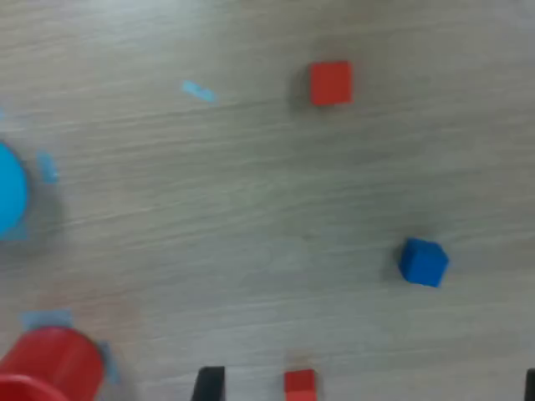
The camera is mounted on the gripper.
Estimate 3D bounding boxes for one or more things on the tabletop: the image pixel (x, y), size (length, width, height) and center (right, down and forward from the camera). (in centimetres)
1. blue cube: [425, 263], [2.9, 2.7, 2.7], [11.5, 4.4, 38.6] cm

